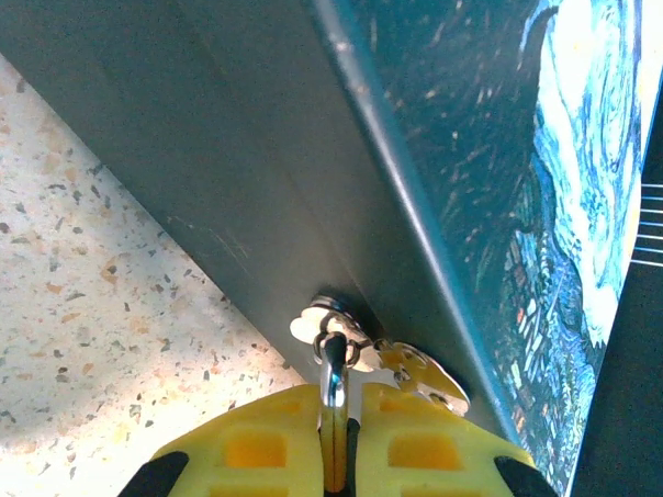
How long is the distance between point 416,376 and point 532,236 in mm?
40

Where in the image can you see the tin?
(442, 154)

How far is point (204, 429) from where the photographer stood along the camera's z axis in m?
0.069

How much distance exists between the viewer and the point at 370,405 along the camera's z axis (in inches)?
3.09

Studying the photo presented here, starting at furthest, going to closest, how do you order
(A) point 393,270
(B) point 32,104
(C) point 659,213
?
(C) point 659,213
(B) point 32,104
(A) point 393,270

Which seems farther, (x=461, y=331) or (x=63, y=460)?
(x=63, y=460)

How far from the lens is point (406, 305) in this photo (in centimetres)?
7.1

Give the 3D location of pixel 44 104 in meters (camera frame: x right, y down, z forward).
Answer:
(-0.059, -0.029, 0.087)

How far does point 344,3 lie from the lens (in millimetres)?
40

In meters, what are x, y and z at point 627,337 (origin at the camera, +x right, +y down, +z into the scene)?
(0.409, 0.123, 0.581)

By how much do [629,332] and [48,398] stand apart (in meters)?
0.684

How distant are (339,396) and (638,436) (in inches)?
26.09

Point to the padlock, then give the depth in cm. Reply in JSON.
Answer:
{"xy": [334, 374], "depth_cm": 7.6}

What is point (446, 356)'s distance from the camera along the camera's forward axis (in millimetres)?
79

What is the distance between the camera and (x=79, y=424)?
101 millimetres

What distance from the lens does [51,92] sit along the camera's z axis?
0.250 ft

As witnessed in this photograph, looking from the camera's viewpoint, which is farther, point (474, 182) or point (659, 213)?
point (659, 213)

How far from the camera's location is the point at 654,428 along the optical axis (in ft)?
1.782
